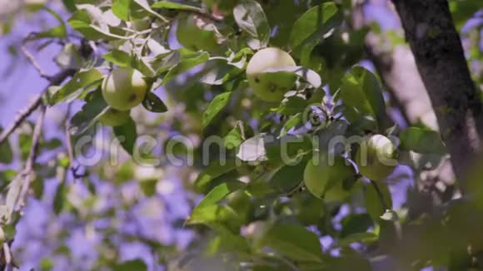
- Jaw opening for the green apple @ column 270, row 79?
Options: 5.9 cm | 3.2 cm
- 5.9 cm
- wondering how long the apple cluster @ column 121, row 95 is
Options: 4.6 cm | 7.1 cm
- 7.1 cm
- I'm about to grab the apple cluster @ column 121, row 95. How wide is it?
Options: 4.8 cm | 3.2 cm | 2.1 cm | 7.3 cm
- 4.8 cm
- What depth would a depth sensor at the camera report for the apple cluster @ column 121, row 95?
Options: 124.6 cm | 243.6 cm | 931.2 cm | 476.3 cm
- 124.6 cm
